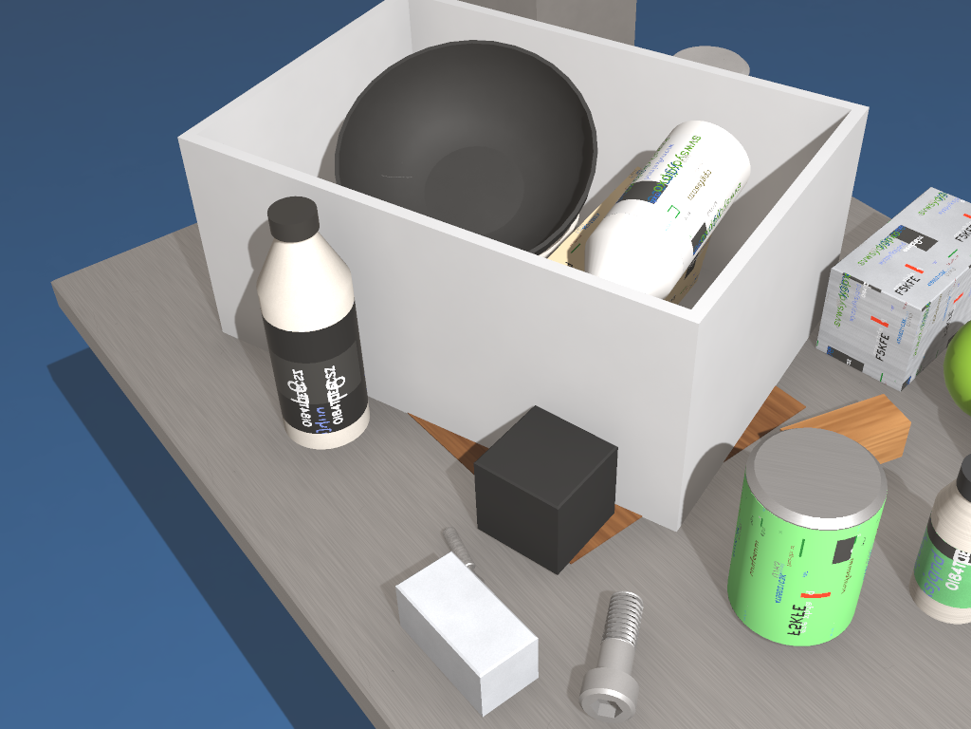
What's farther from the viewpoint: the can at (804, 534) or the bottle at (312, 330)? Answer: The bottle is the farther one.
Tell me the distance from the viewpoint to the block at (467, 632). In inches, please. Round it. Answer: It's roughly 26 inches from the lens.
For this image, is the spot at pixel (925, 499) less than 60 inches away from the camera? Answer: Yes.
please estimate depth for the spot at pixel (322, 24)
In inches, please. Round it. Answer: 106 inches or so.
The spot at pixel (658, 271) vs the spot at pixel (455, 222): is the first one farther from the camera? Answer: No.
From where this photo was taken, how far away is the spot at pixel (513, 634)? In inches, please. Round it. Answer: Its depth is about 26 inches.
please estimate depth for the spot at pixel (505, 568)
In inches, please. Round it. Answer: Estimated at 29 inches.
